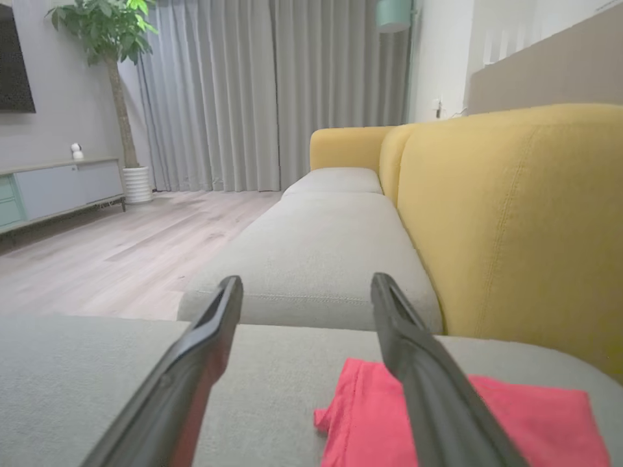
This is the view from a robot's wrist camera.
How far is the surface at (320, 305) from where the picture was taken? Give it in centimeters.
Approximately 63 centimeters.

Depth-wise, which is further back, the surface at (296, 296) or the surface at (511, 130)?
The surface at (296, 296) lies farther out.

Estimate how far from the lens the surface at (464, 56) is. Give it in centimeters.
I'd say 165 centimeters.

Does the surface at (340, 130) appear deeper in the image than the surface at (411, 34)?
no

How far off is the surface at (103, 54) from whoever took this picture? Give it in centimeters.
299 centimeters or so.

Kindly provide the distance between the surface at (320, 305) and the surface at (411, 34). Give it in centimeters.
Close to 356 centimeters.

